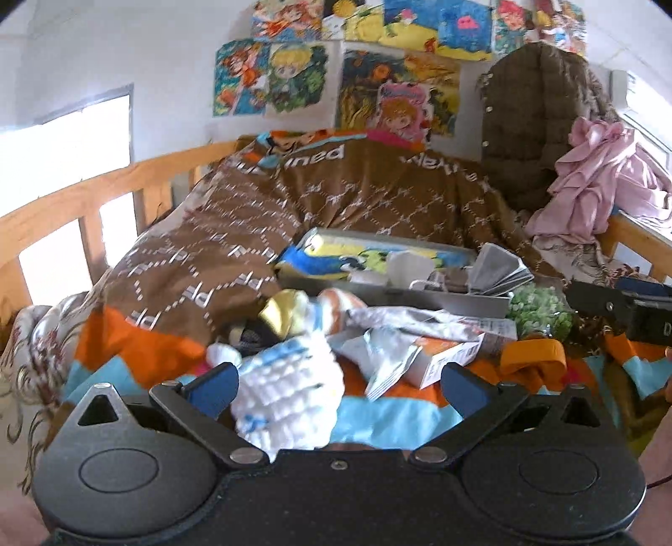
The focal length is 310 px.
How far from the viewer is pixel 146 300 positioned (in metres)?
0.303

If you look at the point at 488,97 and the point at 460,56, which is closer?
the point at 488,97

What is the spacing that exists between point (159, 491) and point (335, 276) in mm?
501

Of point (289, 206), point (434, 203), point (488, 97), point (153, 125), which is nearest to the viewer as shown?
point (289, 206)

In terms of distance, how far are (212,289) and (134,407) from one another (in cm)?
30.1

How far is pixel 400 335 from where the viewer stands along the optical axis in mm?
314

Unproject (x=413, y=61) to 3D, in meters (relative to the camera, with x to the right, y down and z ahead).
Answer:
(0.317, -0.990, 1.071)

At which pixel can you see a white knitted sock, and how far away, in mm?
(290,391), 251 mm

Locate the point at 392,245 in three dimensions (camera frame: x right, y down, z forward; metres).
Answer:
(0.113, -0.094, 0.669)

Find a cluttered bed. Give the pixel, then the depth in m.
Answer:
(177,235), 0.463 m

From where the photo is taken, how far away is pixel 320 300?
0.367 meters

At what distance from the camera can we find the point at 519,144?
2.865ft

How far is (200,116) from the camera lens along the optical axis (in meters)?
1.187

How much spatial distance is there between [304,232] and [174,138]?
3.528ft

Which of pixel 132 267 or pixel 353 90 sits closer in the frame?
pixel 132 267

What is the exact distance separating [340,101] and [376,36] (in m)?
0.358

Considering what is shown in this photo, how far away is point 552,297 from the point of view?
1.466 feet

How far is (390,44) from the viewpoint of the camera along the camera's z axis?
3.400 ft

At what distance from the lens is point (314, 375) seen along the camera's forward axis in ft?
0.878
